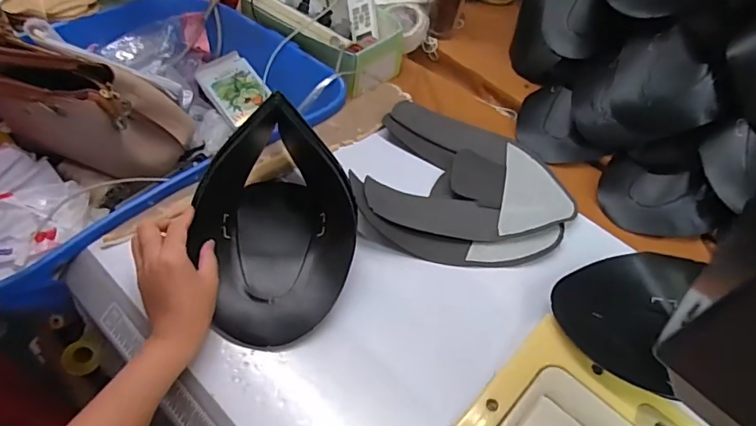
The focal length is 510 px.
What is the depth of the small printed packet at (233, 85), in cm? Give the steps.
Opposite edges: (199, 67), (243, 122)
Real size ~ 12.7 cm
Size in the image = sqrt((243 - 199)**2 + (122 - 67)**2) = 70 px
Distance = focal length * real size / size in the image = 510 * 12.7 / 70 = 92.5 cm
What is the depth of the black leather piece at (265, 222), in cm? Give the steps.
Opposite edges: (274, 92), (274, 347)
Real size ~ 27.0 cm
Size in the image = 347 - 92 = 255 px
Distance = focal length * real size / size in the image = 510 * 27.0 / 255 = 54.0 cm
